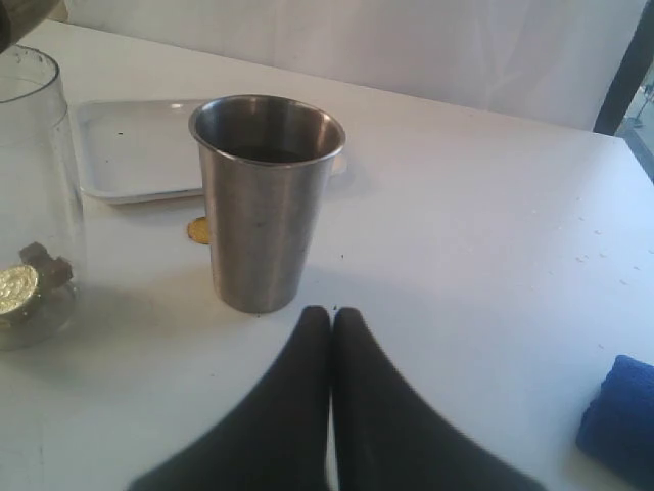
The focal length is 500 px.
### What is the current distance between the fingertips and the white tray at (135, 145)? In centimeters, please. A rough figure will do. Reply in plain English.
44 centimeters.

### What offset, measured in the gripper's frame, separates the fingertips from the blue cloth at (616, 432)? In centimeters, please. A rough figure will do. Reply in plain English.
16 centimeters to the right, 13 centimeters down and 12 centimeters forward to reach the blue cloth.

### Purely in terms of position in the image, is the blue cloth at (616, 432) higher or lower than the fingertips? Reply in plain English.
The blue cloth at (616, 432) is lower in the image.

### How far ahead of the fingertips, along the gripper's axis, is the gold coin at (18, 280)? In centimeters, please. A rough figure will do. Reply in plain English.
That'd be 15 centimeters.

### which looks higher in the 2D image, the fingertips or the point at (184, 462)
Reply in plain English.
In the 2D image, the fingertips appear higher than the point at (184, 462).

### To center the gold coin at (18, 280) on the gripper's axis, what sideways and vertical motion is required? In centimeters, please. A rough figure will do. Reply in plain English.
The alignment correction needed for the gold coin at (18, 280) in the tool frame is 16 centimeters to the left and 5 centimeters down.

